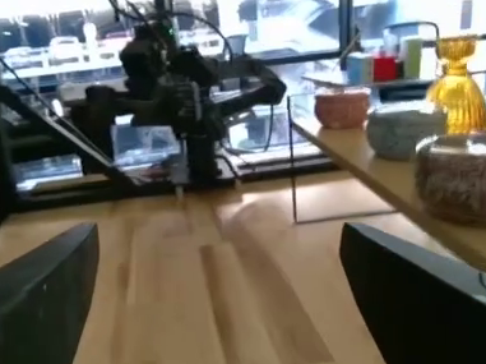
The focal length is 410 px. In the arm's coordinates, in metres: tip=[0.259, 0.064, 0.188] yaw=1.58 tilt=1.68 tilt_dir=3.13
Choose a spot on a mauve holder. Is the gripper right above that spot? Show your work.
Mauve holder: pixel (481, 175)
Going straight down, the gripper lands: below the image
Gap right in the image ≈ 0.133 m
Gap up in the image ≈ 0.096 m
Image right, in the arm's axes = (cos(yaw), sin(yaw)) = (cos(1.58), sin(1.58)) = (-0.009, 1.000)
Image up, in the arm's axes = (-sin(yaw), cos(yaw)) = (-1.000, -0.009)
Move = gap right · image right + gap up · image up = 0.133 · (-0.009, 1.000) + 0.096 · (-1.000, -0.009) = (-0.097, 0.132) m
Target = tip + move = (0.259, 0.064) + (-0.097, 0.132) = (0.162, 0.196) m
Distance to move = √((-0.097)² + 0.132²) = 0.164 m
Lined up (within 0.02 m)? 0.164 ≥ 0.02, so no
